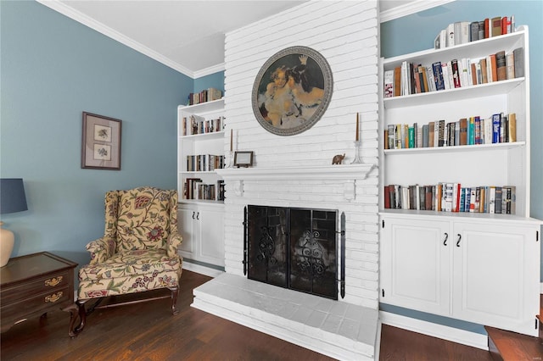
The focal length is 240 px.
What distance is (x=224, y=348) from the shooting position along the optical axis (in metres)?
1.75

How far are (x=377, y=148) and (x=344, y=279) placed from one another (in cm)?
118

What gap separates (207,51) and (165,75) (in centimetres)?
73

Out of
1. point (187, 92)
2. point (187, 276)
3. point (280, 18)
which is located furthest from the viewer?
point (187, 92)

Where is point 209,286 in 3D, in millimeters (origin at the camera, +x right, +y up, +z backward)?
(-624, -1072, -2385)

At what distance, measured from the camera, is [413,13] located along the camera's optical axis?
2242 millimetres

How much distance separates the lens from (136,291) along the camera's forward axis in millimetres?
2061

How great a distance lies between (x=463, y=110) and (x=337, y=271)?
1.81 meters

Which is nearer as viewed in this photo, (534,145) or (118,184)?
(534,145)

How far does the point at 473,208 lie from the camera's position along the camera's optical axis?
197 centimetres

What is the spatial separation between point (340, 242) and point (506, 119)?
1608 mm

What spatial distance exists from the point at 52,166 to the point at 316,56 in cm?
275

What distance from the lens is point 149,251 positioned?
8.07 feet

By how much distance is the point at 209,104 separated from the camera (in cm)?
329

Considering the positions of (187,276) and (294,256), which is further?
(187,276)

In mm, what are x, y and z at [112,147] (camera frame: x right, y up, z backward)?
(-1865, 393, -2756)

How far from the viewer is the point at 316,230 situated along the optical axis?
88.2 inches

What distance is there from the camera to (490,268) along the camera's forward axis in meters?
1.68

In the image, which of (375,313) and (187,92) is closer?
(375,313)

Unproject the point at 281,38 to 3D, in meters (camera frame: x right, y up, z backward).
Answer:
(0.10, 1.47, -2.44)

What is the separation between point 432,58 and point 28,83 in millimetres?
3616

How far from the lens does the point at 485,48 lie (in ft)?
6.20

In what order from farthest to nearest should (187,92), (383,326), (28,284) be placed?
1. (187,92)
2. (383,326)
3. (28,284)
